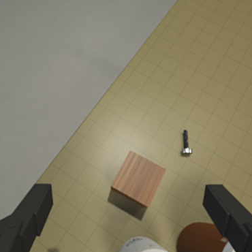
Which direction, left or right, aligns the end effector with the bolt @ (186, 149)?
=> right
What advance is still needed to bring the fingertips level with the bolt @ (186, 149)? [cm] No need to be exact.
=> 16
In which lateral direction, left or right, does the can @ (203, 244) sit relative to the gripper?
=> right
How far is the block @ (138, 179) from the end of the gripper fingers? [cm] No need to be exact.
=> 12
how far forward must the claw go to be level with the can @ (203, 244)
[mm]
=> 39
